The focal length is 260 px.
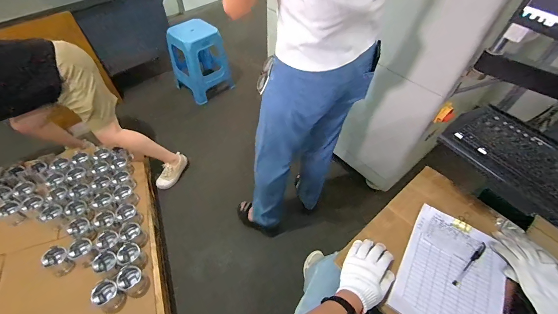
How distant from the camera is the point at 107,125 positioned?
48.40 inches

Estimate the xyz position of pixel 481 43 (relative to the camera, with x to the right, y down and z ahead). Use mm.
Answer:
(602, -337, 759)

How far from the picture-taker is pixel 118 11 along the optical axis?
1823 mm

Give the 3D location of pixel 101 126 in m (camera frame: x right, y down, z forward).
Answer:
(-0.844, -0.143, 1.218)

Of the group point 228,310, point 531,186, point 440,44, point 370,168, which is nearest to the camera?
point 531,186

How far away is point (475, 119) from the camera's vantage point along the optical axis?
2.064ft

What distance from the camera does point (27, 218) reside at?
1.181 metres

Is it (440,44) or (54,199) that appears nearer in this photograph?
(440,44)

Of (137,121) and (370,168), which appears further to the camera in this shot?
(137,121)

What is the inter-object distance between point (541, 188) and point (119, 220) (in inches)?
57.08

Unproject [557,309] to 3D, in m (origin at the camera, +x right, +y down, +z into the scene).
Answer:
(0.580, 0.316, 0.532)

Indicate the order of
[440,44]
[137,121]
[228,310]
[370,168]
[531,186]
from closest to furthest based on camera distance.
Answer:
[531,186]
[440,44]
[228,310]
[370,168]
[137,121]

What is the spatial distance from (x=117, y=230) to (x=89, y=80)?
0.689 metres

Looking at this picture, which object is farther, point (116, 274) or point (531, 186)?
point (116, 274)

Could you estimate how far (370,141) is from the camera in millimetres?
1269

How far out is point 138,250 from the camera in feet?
3.630

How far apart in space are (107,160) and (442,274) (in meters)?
1.540

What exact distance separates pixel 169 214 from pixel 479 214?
4.449 ft

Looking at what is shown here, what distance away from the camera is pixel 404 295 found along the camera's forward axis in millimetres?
568

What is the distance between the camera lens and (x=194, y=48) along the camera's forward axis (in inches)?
66.86

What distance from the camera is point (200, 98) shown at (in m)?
1.897

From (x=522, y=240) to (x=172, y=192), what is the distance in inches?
58.12

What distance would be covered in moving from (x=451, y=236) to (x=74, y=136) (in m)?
1.909
